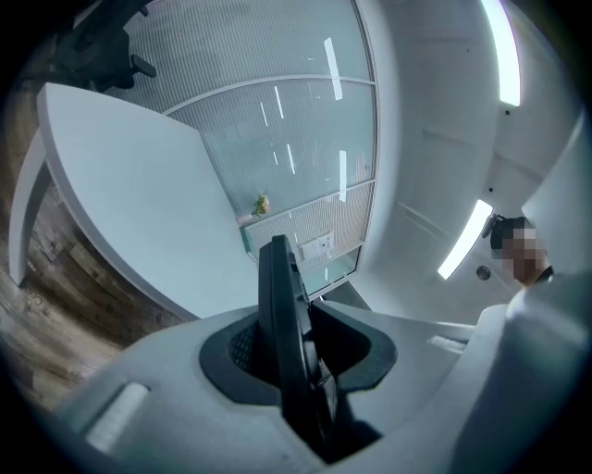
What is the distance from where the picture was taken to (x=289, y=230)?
1496 millimetres

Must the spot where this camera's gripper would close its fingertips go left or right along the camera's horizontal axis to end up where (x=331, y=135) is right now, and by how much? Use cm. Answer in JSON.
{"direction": "right", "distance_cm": 31.2}

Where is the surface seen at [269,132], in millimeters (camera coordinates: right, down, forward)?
(-198, -767, 904)

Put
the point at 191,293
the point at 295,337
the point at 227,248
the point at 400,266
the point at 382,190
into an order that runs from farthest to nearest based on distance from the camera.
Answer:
the point at 400,266, the point at 382,190, the point at 227,248, the point at 191,293, the point at 295,337

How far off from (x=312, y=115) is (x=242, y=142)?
59.9 centimetres

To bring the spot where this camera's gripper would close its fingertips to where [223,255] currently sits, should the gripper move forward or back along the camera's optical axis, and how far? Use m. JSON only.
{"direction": "forward", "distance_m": 0.381}

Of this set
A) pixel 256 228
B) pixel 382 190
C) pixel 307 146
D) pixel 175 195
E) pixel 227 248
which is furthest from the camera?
pixel 382 190

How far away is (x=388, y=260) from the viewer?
2.774m

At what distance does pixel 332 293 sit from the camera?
3118 millimetres

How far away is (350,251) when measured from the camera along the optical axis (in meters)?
2.209

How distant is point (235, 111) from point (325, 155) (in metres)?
0.822

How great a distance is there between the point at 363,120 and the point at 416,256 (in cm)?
243.7

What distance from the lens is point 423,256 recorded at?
1991 millimetres

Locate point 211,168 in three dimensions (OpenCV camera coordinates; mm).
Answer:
(-571, -452, 807)

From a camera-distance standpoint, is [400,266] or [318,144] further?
[400,266]

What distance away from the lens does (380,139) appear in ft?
4.099

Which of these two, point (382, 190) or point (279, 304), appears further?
point (382, 190)

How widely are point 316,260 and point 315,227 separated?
604 millimetres

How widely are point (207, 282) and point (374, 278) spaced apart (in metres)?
3.294

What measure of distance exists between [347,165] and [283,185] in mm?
713

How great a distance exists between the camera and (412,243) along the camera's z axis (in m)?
2.137

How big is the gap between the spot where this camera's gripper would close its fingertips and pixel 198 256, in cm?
32.1

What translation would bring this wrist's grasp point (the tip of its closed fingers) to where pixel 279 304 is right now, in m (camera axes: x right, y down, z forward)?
(-0.018, -0.011, -0.030)

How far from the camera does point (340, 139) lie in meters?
1.132

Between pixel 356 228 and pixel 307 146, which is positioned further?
pixel 356 228

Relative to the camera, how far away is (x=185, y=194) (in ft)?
1.129

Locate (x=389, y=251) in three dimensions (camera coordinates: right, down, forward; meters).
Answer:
(2.020, 0.355, 2.673)
